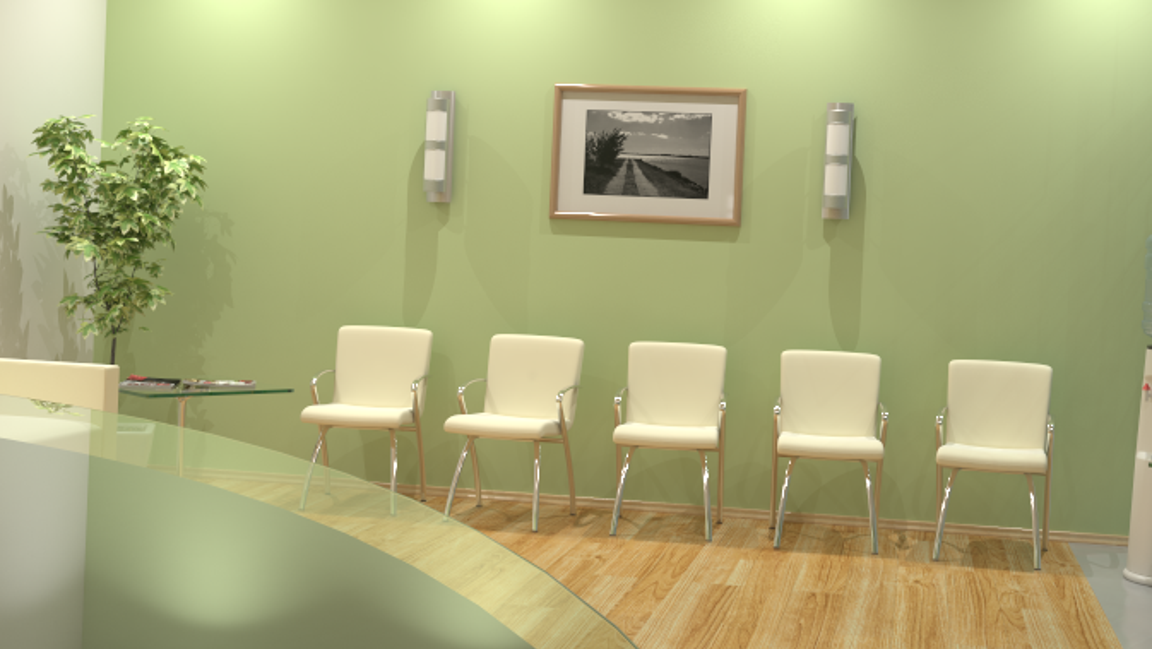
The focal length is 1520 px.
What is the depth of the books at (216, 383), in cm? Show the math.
Edges: (184, 383), (256, 383)
Real size ≈ 34.0 cm
Apparent size = 256 − 184 = 72 px
Distance = focal length × real size / apparent size = 1520 × 34.0 / 72 = 717.8 cm
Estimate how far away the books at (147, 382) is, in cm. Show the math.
Edges: (122, 381), (180, 381)
Real size ≈ 26.9 cm
Apparent size = 180 − 122 = 58 px
Distance = focal length × real size / apparent size = 1520 × 26.9 / 58 = 705.0 cm
